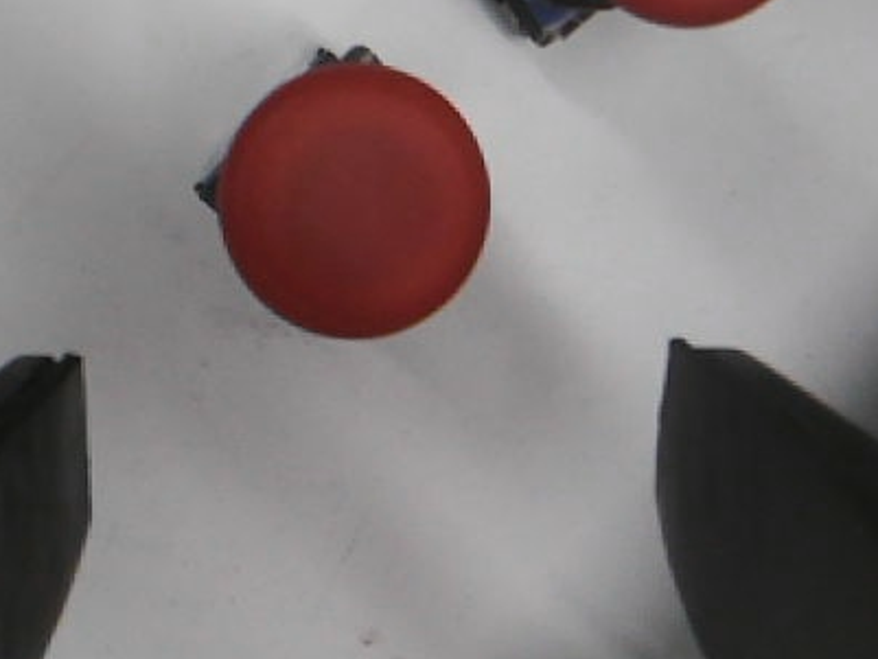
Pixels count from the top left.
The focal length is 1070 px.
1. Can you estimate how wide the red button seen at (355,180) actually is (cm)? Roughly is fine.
4 cm
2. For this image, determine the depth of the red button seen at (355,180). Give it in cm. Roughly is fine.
15 cm
